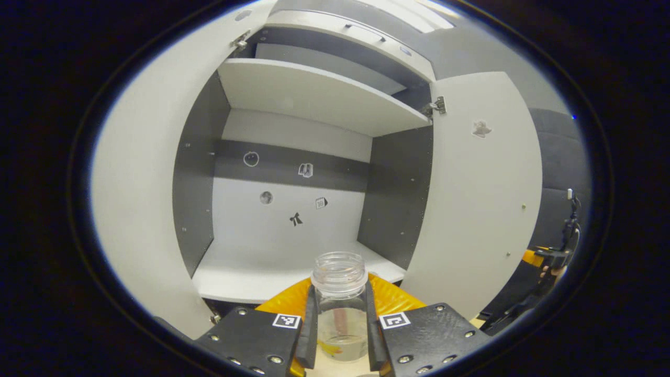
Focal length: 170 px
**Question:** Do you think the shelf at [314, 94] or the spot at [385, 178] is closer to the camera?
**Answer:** The shelf at [314, 94] is the nearer one.

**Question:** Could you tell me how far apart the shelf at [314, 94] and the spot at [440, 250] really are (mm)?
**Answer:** 486 mm or so.

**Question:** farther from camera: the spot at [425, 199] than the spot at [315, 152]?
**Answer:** nope

